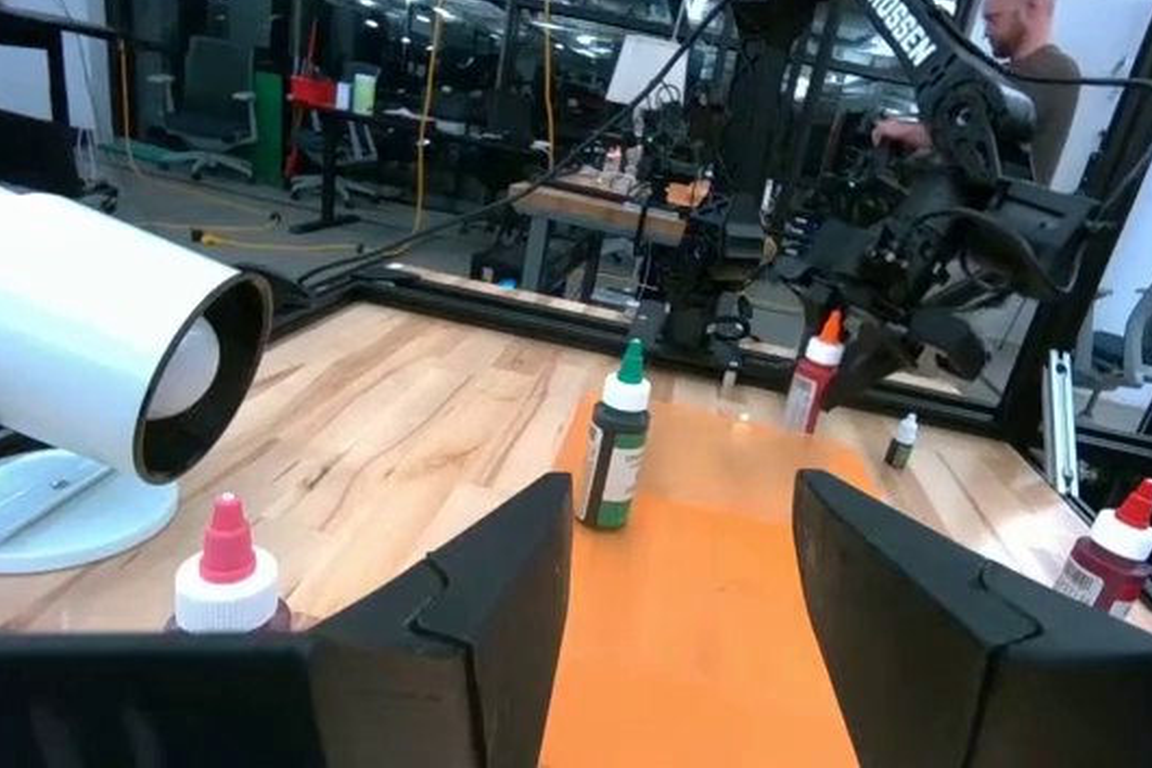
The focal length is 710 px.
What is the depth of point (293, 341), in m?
0.63
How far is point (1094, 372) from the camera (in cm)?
307.1
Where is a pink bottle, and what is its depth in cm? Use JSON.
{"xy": [1105, 573], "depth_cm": 36.7}
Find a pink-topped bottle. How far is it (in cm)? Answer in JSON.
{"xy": [226, 576], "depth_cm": 20.5}
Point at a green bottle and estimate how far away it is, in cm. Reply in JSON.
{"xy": [623, 408], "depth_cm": 41.7}
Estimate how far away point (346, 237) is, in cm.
368.6
